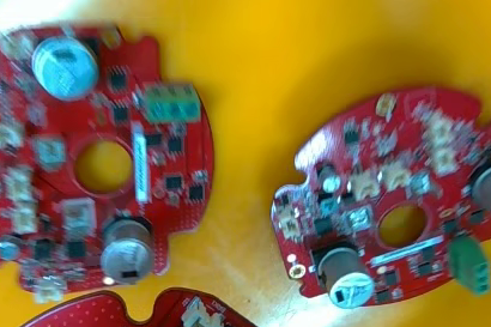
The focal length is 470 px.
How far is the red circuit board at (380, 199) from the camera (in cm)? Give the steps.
True size ≈ 7.3 cm
Endpoints: (274, 230), (472, 174)
Size in pixels = √((472 - 274)² + (230 - 174)²) = 206 px
Depth = focal length · true size / size in pixels = 470 · 7.3 / 206 = 16.7 cm
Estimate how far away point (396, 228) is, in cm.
17.4
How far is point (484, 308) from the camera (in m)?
0.197
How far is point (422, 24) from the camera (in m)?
0.161
